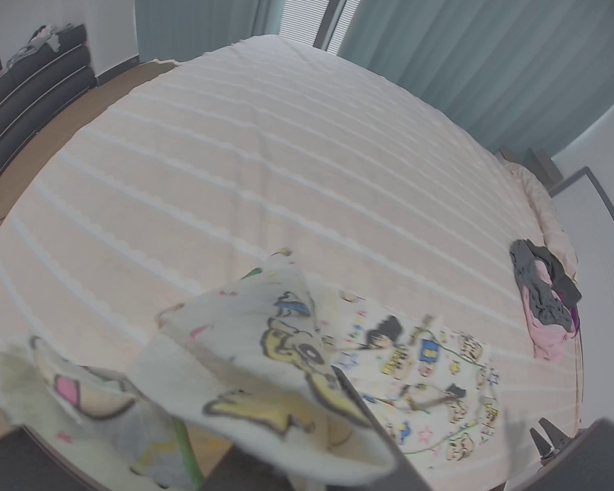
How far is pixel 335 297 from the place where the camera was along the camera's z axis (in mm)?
266

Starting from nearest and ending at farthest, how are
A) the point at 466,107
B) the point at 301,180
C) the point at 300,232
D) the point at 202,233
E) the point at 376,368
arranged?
the point at 376,368 < the point at 202,233 < the point at 300,232 < the point at 301,180 < the point at 466,107

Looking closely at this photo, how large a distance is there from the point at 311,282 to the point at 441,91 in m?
1.481

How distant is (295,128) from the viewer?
41.3cm

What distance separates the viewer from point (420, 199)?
0.422m

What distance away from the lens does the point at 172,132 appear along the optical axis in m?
0.326

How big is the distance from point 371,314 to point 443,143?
0.733 metres

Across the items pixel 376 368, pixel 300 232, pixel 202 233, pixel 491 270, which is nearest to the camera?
pixel 376 368

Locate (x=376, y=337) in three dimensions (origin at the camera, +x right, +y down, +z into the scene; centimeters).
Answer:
(9.1, 12.0, 24.9)

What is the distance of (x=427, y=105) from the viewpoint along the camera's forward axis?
0.838m

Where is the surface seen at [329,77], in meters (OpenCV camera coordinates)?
(0.076, -0.597, 0.629)

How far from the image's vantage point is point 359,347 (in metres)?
0.239

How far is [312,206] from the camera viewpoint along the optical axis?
1.062 feet

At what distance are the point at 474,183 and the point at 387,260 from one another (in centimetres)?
56.8

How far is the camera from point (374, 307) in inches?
10.73

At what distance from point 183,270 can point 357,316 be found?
8.89 inches

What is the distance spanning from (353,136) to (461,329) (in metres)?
0.465

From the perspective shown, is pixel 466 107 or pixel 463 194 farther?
pixel 466 107

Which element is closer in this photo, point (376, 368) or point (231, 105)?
point (376, 368)

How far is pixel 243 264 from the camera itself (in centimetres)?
25.2

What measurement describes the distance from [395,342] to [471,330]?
19.7cm

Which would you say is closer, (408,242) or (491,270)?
(408,242)

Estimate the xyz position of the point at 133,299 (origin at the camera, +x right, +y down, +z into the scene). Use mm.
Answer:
(-202, 59, 195)
